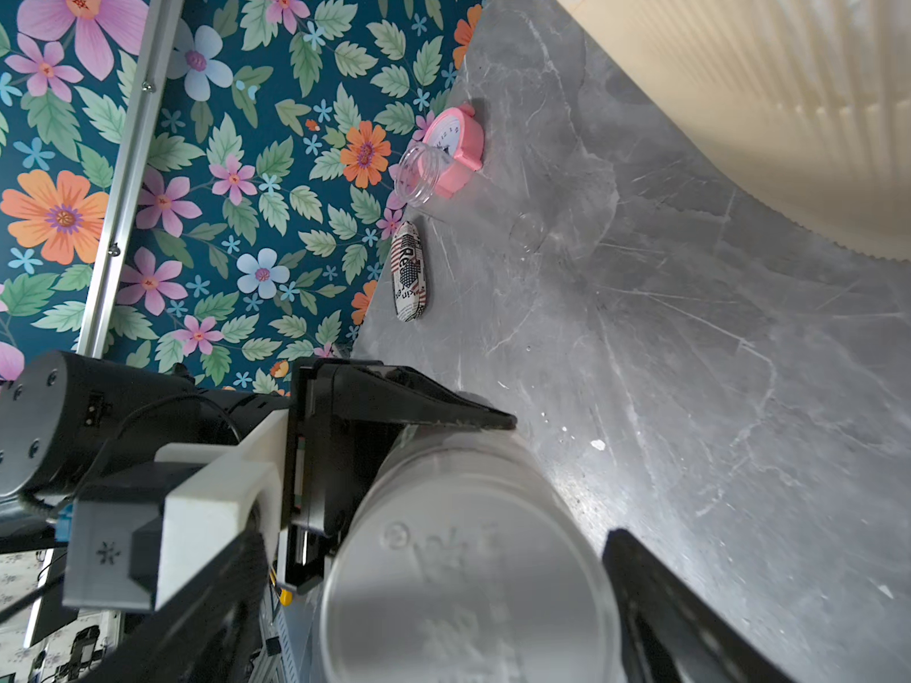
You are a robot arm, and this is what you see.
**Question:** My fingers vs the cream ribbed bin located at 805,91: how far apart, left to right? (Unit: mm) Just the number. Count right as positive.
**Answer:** 108

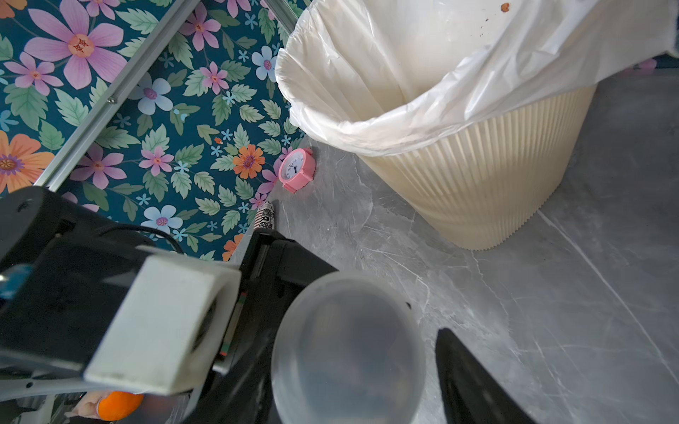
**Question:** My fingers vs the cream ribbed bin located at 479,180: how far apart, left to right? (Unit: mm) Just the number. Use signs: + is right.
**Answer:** 102

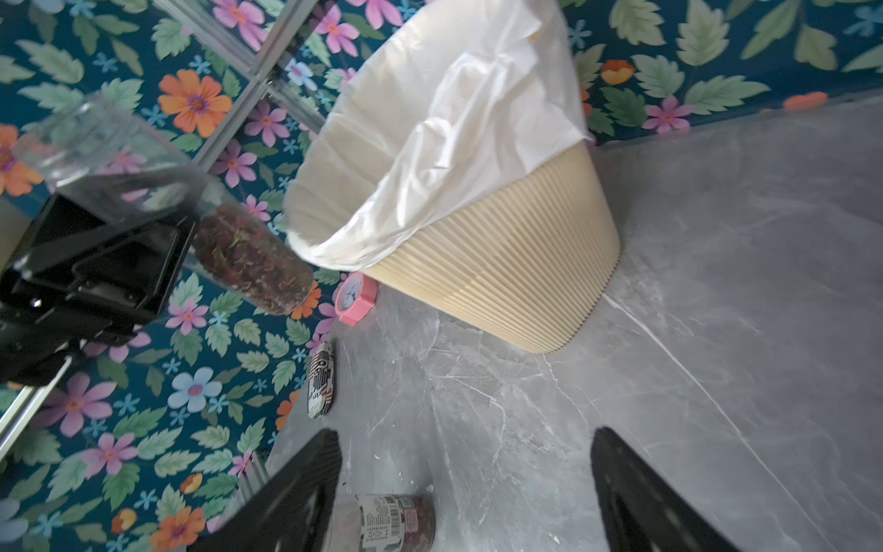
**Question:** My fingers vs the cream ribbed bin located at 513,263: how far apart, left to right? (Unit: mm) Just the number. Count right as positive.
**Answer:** 48

